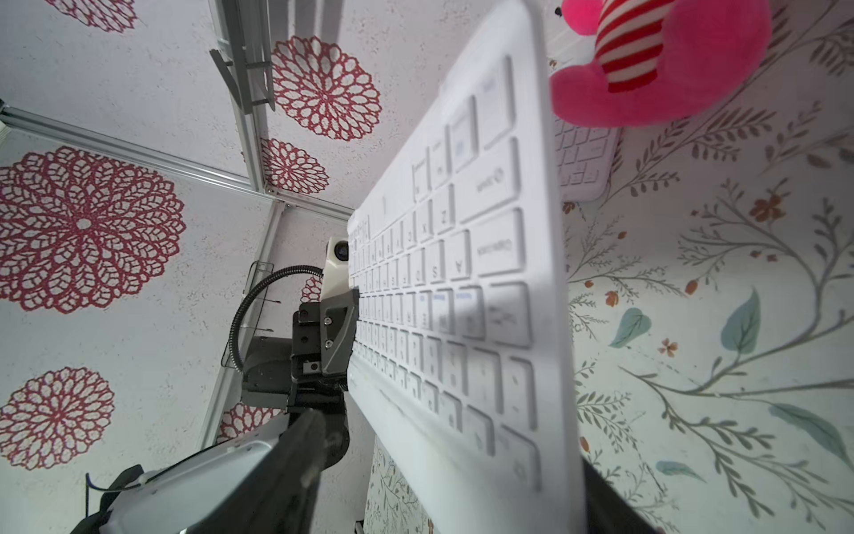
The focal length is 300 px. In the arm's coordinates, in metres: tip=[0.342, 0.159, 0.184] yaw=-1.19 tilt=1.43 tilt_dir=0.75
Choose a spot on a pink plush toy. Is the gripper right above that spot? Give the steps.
Pink plush toy: pixel (677, 50)
Where the gripper would land: (758, 471)
Gap right in the image ≈ 0.100 m (as if seen from straight overhead; perspective puts the point's pixel left of the landing spot)
Gap up in the image ≈ 0.160 m
Image right, in the arm's axes = (cos(yaw), sin(yaw)) = (cos(-1.19), sin(-1.19)) = (0.372, -0.928)
Image up, in the arm's axes = (-sin(yaw), cos(yaw)) = (0.928, 0.372)
Move = gap right * image right + gap up * image up = 0.100 * (0.372, -0.928) + 0.160 * (0.928, 0.372) = (0.186, -0.033) m
New position = tip + move = (0.342, 0.159) + (0.186, -0.033) = (0.528, 0.126) m
Length of the move = sqrt(0.186^2 + (-0.033)^2) = 0.189 m
Lined up (within 0.02 m)? 0.189 >= 0.02, so no
